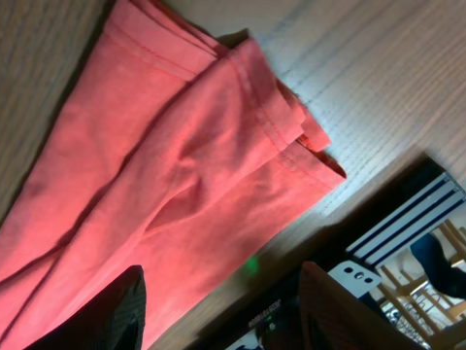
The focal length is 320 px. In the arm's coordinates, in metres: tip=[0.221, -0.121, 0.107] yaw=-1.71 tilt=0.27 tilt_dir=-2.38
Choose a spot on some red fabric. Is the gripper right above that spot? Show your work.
Red fabric: pixel (177, 174)
Where the gripper would land: (181, 132)
Error right in the picture ≈ -0.005 m
Error up in the picture ≈ -0.028 m
Picture right, in the arm's axes = (cos(yaw), sin(yaw)) = (cos(-1.71), sin(-1.71)) = (-0.139, -0.990)
Picture up, in the arm's axes = (-sin(yaw), cos(yaw)) = (0.990, -0.139)
Move = error right · picture right + error up · picture up = -0.005 · (-0.139, -0.990) + (-0.028) · (0.990, -0.139) = (-0.027, 0.009) m
New position = tip + move = (0.221, -0.121) + (-0.027, 0.009) = (0.194, -0.112) m
Distance to move = √((-0.027)² + 0.009²) = 0.028 m
Lined up (within 0.02 m)? 0.028 ≥ 0.02, so no
